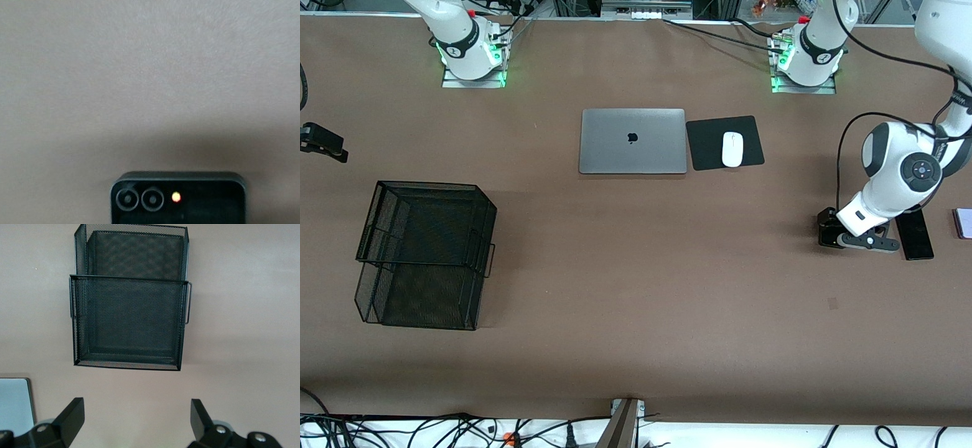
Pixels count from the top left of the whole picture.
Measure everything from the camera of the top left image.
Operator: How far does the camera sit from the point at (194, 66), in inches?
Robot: That's 7.2 inches.
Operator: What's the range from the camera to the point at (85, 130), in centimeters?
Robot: Around 19.6 centimeters.
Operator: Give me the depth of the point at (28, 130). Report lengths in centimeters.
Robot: That's 20.2 centimeters.
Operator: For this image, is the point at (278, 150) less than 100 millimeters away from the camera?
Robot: No.
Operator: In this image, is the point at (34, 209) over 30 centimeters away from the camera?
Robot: No.
